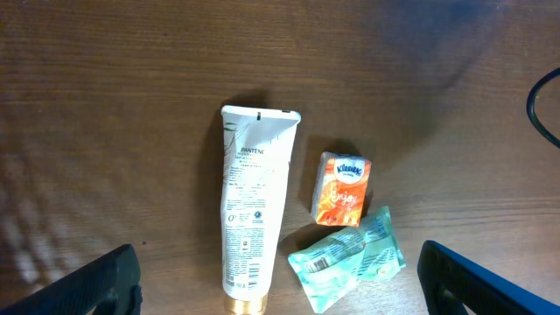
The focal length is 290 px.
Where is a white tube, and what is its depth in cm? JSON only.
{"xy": [259, 129], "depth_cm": 26.3}
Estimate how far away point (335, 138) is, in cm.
31.1
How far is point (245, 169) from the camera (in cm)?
26.2
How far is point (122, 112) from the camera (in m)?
0.258
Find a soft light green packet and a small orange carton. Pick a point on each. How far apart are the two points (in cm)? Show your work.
Soft light green packet: pixel (356, 255), depth: about 31.1 cm
Small orange carton: pixel (343, 174), depth: about 29.3 cm
Gap in the image plane: about 9.1 cm
Depth gap = 31.1 - 29.3 = 1.8 cm
Distance = sqrt(gap in the image plane^2 + depth gap^2) = sqrt(9.1^2 + 1.8^2) = 9.3 cm
